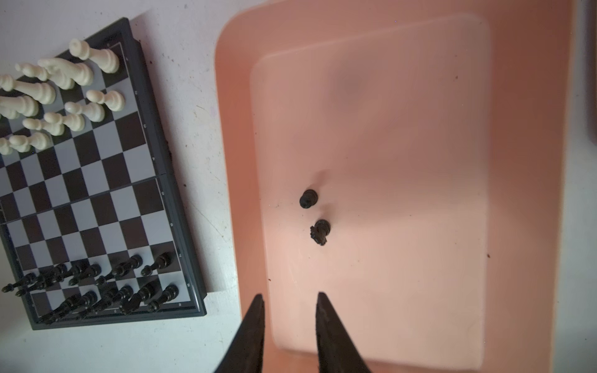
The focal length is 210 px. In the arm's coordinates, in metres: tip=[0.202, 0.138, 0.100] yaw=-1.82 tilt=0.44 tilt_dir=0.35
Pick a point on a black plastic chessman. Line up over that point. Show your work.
Black plastic chessman: at (171, 292)
Spot straight below the gripper: (312, 238)
Offset right in the image ≈ -0.126 m
Offset up in the image ≈ -0.050 m
Image right, in the arm's axes = (cos(yaw), sin(yaw)) = (cos(-1.82), sin(-1.82)) = (-0.247, -0.969)
Image up, in the arm's axes = (-sin(yaw), cos(yaw)) = (0.969, -0.247)
Move = offset right × image right + offset up × image up = -0.126 × (-0.247, -0.969) + (-0.050) × (0.969, -0.247) = (-0.017, 0.134) m
Goal = tip + move = (0.202, 0.138) + (-0.017, 0.134) = (0.185, 0.272) m
Distance to move = √((-0.017)² + 0.134²) = 0.135 m
Lined up before moving (within 0.02 m)? 0.135 ≥ 0.02, so no
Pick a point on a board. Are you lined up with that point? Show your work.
Board: at (92, 205)
Spot straight below the gripper: (312, 238)
Offset right in the image ≈ -0.215 m
Offset up in the image ≈ 0.022 m
Image right, in the arm's axes = (cos(yaw), sin(yaw)) = (cos(-1.82), sin(-1.82)) = (-0.247, -0.969)
Image up, in the arm's axes = (-sin(yaw), cos(yaw)) = (0.969, -0.247)
Move = offset right × image right + offset up × image up = -0.215 × (-0.247, -0.969) + 0.022 × (0.969, -0.247) = (0.074, 0.203) m
Goal = tip + move = (0.202, 0.138) + (0.074, 0.203) = (0.276, 0.341) m
Distance to move = √(0.074² + 0.203²) = 0.216 m
Lined up (within 0.02 m)? 0.216 ≥ 0.02, so no
